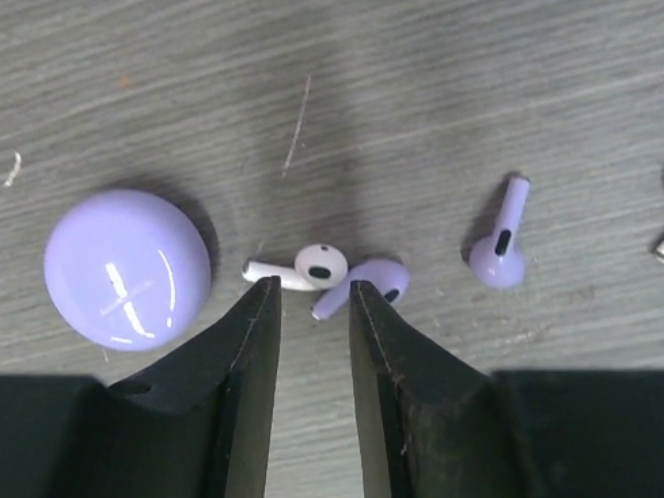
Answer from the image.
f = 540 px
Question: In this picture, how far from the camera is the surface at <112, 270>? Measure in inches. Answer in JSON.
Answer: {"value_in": 5.9}

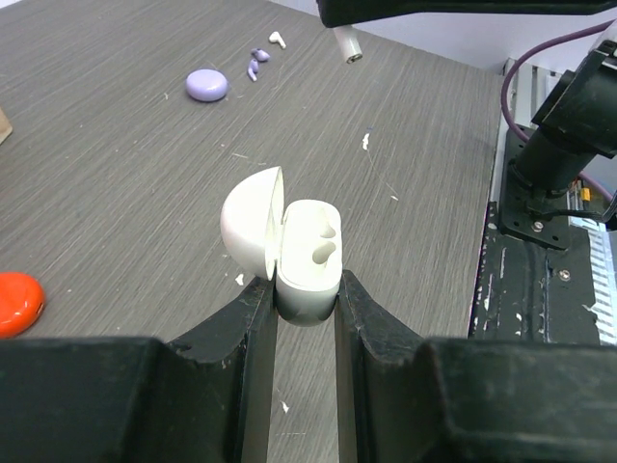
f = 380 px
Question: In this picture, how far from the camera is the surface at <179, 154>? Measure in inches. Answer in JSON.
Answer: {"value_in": 15.6}

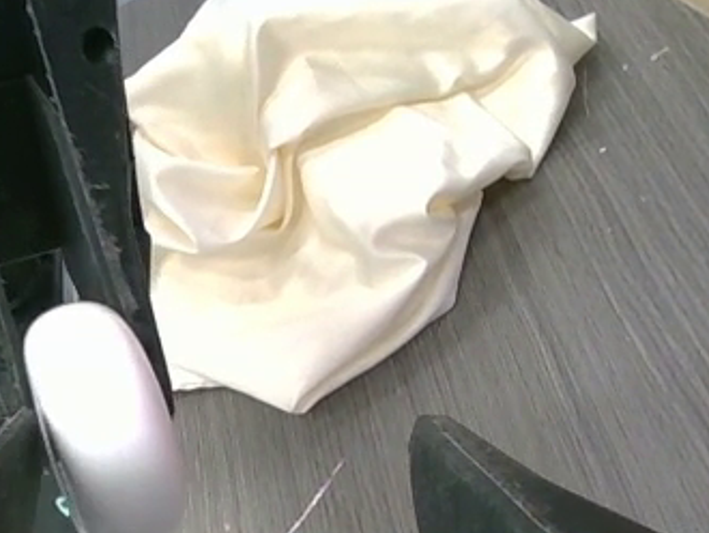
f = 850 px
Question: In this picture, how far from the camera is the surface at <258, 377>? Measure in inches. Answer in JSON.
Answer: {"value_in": 15.2}

